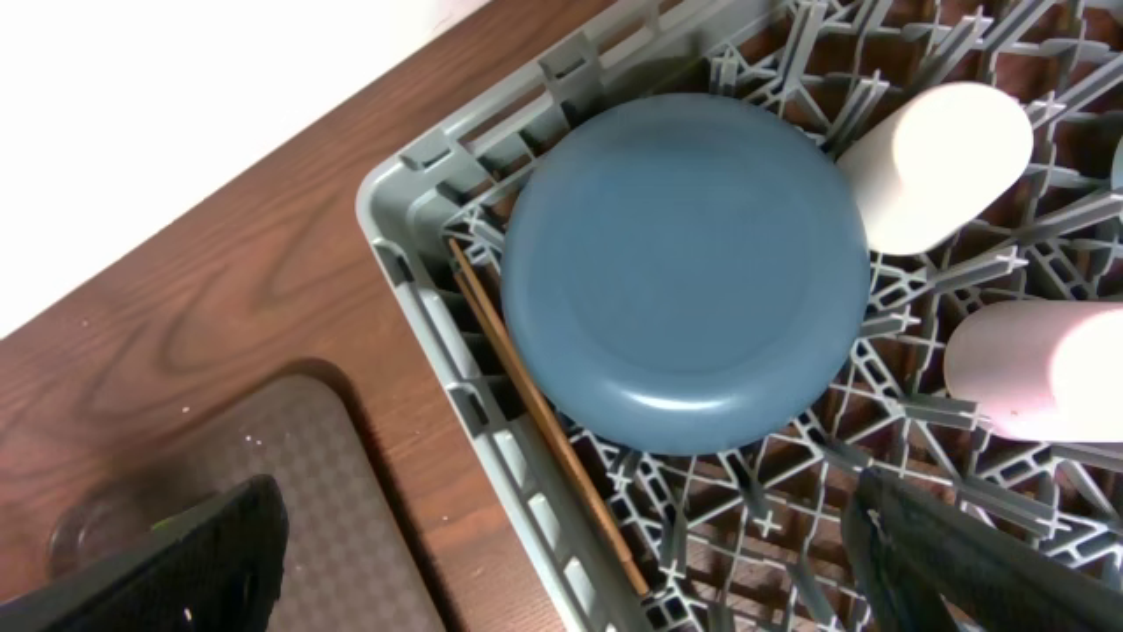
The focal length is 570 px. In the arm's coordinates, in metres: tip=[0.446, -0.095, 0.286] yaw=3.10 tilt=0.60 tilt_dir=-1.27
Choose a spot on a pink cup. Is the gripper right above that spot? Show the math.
Pink cup: at (1036, 350)
Going straight down, the gripper lands at: (646, 434)
Gap right in the image ~ 0.172 m
Gap up in the image ~ 0.040 m
Image right, in the arm's axes = (cos(yaw), sin(yaw)) = (cos(3.10), sin(3.10)) = (-0.999, 0.042)
Image up, in the arm's axes = (-sin(yaw), cos(yaw)) = (-0.042, -0.999)
Move = gap right * image right + gap up * image up = 0.172 * (-0.999, 0.042) + 0.040 * (-0.042, -0.999) = (-0.174, -0.033) m
Target = tip + move = (0.446, -0.095) + (-0.174, -0.033) = (0.272, -0.128) m
Distance to move = sqrt((-0.174)**2 + (-0.033)**2) = 0.177 m
Lined up (within 0.02 m)? 0.177 >= 0.02, so no
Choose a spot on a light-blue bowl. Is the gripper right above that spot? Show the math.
Light-blue bowl: at (688, 260)
Going straight down, the gripper lands at: (646, 434)
Gap right in the image ~ 0.023 m
Gap up in the image ~ 0.083 m
Image right, in the arm's axes = (cos(yaw), sin(yaw)) = (cos(3.10), sin(3.10)) = (-0.999, 0.042)
Image up, in the arm's axes = (-sin(yaw), cos(yaw)) = (-0.042, -0.999)
Move = gap right * image right + gap up * image up = 0.023 * (-0.999, 0.042) + 0.083 * (-0.042, -0.999) = (-0.026, -0.082) m
Target = tip + move = (0.446, -0.095) + (-0.026, -0.082) = (0.420, -0.177) m
Distance to move = sqrt((-0.026)**2 + (-0.082)**2) = 0.086 m
Lined up (within 0.02 m)? 0.086 >= 0.02, so no
